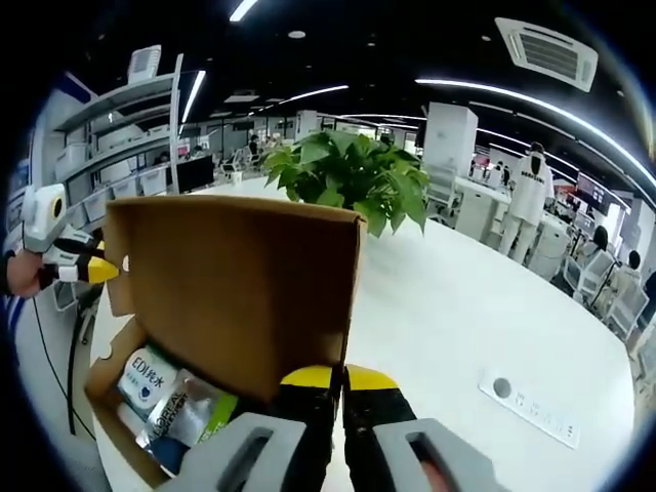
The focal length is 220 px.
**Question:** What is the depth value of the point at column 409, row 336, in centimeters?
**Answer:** about 33.9 centimeters

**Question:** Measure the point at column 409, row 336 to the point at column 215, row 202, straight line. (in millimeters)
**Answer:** about 342 millimeters

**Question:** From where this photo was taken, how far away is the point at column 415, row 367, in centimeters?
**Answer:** about 28.7 centimeters

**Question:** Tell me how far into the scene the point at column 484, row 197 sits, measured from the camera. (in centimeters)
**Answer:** about 224.8 centimeters

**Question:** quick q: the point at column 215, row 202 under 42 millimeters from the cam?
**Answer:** no

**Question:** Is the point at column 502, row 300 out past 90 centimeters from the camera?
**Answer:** no

